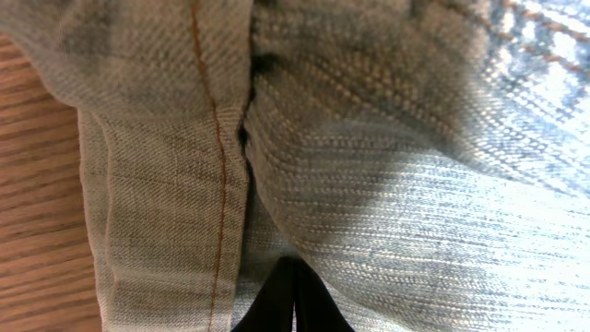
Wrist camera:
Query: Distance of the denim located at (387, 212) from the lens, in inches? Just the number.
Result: 3.2
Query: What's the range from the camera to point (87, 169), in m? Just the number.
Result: 0.082
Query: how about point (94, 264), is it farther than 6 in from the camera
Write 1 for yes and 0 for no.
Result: 0
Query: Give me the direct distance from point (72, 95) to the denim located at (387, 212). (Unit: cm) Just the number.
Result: 8.3
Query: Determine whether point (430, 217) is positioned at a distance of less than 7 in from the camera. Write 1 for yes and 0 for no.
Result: 1
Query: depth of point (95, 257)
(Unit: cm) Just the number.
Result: 9.1
